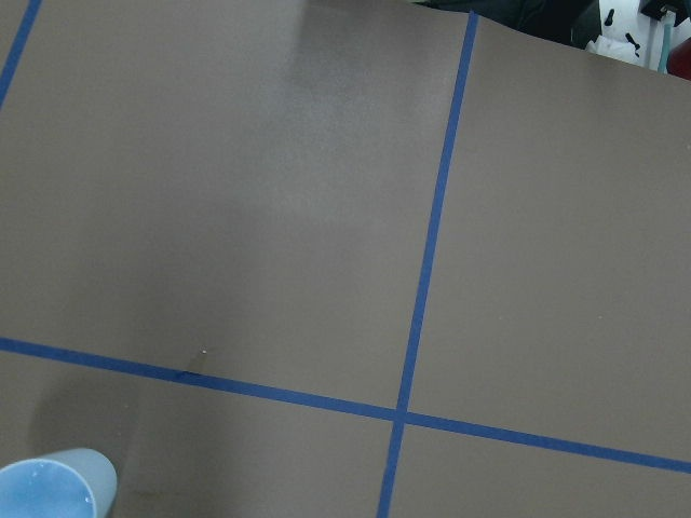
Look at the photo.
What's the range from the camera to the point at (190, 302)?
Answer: 41.2 cm.
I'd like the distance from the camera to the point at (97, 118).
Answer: 41.7 cm.
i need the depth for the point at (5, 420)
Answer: 39.0 cm.
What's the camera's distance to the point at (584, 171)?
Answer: 46.0 cm.
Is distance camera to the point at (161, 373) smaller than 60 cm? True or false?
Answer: True.
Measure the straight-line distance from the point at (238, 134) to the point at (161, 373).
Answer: 21.0 cm.
